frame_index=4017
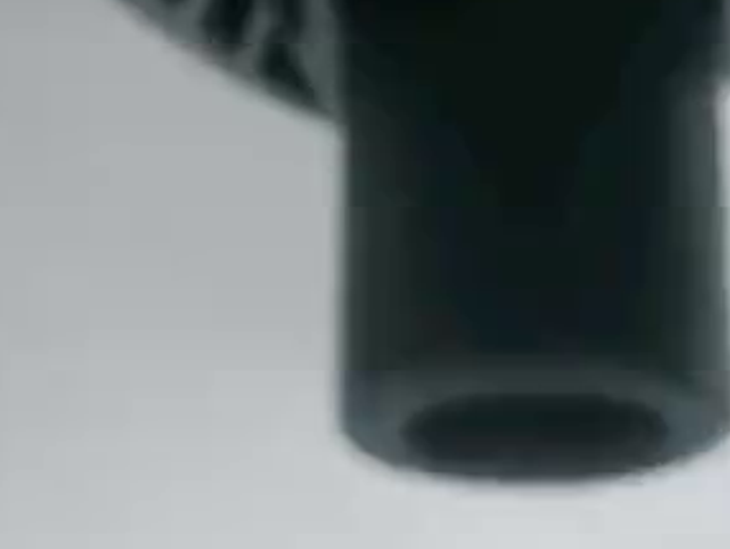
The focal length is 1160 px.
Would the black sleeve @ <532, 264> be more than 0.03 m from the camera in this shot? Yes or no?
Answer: Yes
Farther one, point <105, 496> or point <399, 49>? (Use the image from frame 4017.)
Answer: point <105, 496>
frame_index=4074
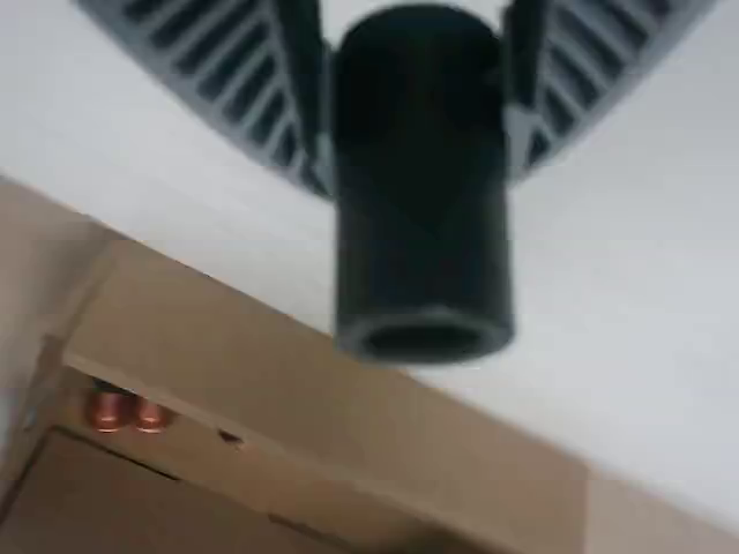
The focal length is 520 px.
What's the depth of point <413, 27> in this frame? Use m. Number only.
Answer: 0.082
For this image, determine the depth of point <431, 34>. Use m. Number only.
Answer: 0.081
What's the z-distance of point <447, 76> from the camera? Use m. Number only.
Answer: 0.080
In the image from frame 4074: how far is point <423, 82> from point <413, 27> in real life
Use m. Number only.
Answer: 0.010
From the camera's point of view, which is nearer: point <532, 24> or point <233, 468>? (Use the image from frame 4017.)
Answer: point <532, 24>
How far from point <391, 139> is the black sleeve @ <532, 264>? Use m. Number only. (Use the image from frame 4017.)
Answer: 0.013
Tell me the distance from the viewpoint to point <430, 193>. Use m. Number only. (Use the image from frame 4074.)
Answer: 0.076
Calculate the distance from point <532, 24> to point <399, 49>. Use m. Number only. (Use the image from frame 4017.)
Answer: 0.008
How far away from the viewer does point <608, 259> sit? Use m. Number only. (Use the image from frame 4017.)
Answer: 0.065
